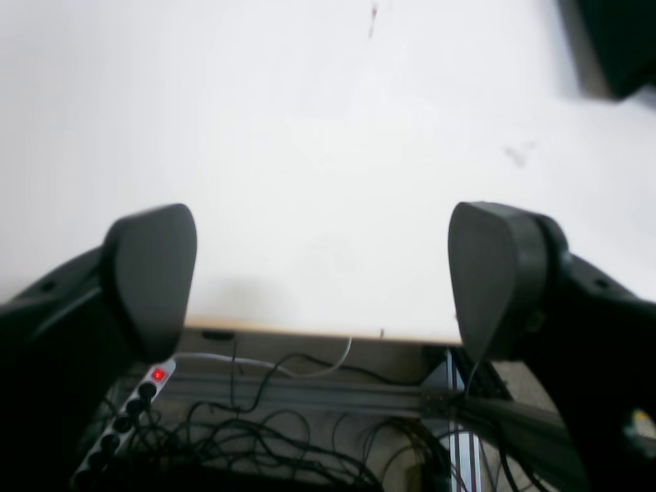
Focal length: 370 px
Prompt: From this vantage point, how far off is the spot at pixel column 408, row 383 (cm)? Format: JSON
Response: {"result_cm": 90.9}

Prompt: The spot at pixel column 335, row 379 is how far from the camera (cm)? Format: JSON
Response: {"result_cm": 93.1}

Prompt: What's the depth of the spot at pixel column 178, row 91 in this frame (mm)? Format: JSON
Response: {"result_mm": 241}

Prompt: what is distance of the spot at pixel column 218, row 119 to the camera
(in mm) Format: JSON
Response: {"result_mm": 232}

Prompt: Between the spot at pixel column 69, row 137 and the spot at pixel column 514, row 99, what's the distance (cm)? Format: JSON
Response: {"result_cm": 27.7}

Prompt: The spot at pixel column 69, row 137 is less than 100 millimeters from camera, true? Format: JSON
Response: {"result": false}

